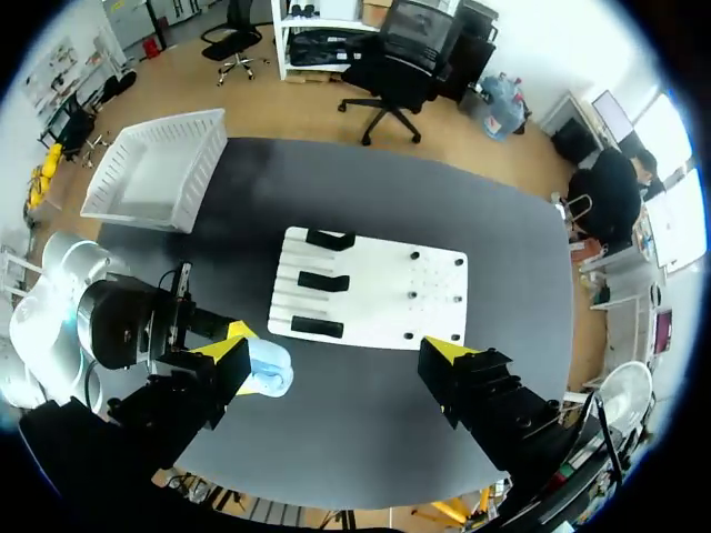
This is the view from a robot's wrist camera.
Sliding the white slatted plastic box at pixel [151, 178] straight sideways out of the frame, which way is the shorter trip, right or left? Return JSON.

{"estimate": "left"}

Which way must the camera pan, right or left, for the white slatted plastic box at pixel [151, 178] to arrive at the middle of the frame? Return JSON.

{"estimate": "left"}

